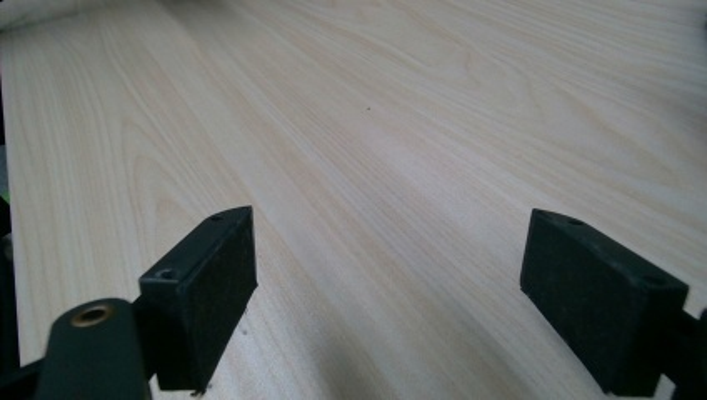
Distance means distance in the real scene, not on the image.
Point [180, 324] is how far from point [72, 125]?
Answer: 23.2 cm
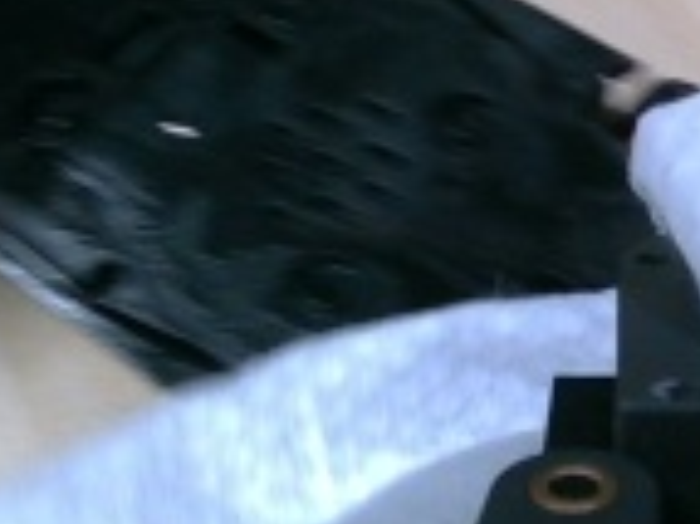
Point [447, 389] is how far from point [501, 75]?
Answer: 5.0 cm
